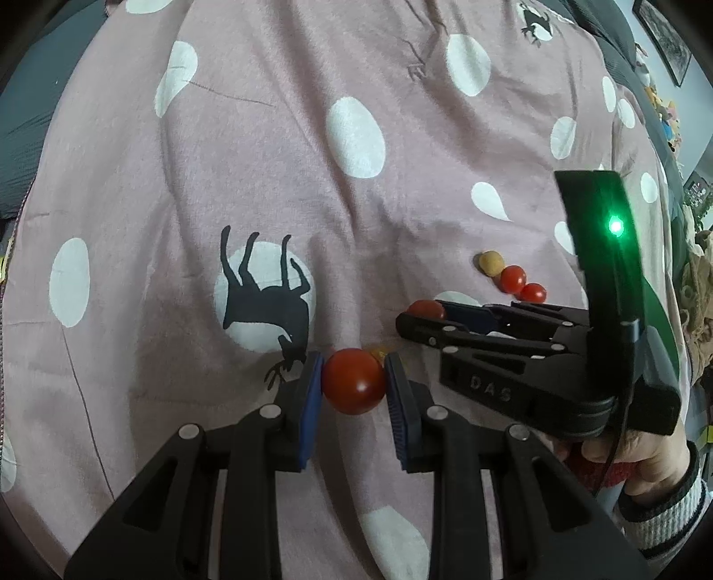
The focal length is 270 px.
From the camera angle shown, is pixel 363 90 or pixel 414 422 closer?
pixel 414 422

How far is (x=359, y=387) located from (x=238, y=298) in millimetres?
95

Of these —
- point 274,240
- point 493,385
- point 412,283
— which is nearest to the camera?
point 493,385

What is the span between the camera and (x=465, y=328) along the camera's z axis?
0.146 metres

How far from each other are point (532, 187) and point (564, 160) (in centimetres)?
8.6

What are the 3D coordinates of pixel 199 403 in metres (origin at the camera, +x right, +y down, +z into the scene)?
(-0.092, 0.066, 0.132)

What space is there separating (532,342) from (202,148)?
219mm

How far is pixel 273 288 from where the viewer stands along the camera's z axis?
169 millimetres

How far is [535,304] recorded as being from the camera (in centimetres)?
17.4

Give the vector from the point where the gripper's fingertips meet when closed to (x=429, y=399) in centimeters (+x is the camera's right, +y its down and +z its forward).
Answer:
(2.6, 0.2, -4.3)

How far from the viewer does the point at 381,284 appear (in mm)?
223

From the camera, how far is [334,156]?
0.634 feet

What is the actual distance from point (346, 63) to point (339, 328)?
219 mm

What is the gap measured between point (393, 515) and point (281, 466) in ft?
0.290

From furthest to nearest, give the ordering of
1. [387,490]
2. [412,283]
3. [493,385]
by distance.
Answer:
[412,283]
[387,490]
[493,385]

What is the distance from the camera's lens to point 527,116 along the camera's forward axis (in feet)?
0.777

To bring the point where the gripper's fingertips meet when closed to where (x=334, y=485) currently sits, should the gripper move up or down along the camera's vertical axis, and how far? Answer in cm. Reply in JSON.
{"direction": "down", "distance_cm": 7.3}

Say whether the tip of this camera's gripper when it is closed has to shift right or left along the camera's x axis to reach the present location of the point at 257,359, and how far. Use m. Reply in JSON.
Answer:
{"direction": "left", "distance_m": 0.062}

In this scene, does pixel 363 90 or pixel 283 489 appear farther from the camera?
pixel 363 90

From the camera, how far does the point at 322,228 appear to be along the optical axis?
189 millimetres

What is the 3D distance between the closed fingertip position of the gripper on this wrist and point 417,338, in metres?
0.051

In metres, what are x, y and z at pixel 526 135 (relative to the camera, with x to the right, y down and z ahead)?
(0.216, -0.199, 0.256)

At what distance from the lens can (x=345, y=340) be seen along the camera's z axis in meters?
0.148

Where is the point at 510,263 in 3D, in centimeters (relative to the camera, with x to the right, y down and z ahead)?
(17.0, -3.2, 26.8)

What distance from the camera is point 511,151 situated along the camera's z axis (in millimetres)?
270

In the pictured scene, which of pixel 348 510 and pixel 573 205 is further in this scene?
pixel 348 510

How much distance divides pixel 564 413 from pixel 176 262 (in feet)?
0.692
